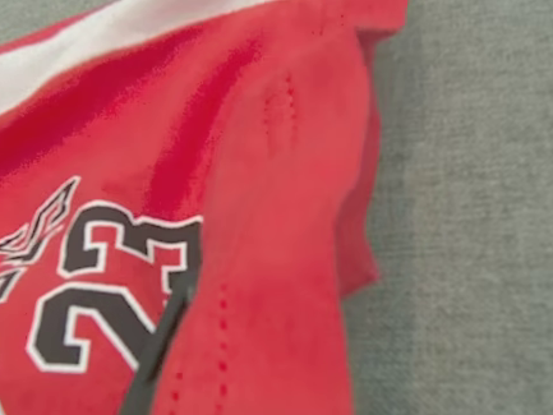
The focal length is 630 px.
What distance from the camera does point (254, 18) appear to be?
13.9 cm

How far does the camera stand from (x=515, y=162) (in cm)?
12.7

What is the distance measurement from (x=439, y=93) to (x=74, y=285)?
8.7 cm

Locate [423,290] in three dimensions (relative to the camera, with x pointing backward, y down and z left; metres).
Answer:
(-0.114, 0.015, -0.026)

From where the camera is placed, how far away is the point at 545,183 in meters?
0.122

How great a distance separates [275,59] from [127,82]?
0.035m

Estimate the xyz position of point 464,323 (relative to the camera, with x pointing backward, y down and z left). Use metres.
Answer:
(-0.108, 0.020, -0.031)

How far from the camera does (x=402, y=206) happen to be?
4.94 inches

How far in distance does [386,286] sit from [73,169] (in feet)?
0.228

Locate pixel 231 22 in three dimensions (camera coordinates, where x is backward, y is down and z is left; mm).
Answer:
(-140, -41, 10)

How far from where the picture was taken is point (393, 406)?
0.336 ft

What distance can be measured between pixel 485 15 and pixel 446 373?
3.58 inches

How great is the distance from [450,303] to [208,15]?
0.081 m

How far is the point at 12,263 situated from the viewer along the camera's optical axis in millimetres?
116

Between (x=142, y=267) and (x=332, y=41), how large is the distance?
5.3 centimetres

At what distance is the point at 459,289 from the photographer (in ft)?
0.369

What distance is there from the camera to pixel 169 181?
12.0 cm

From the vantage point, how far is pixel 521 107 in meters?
0.135
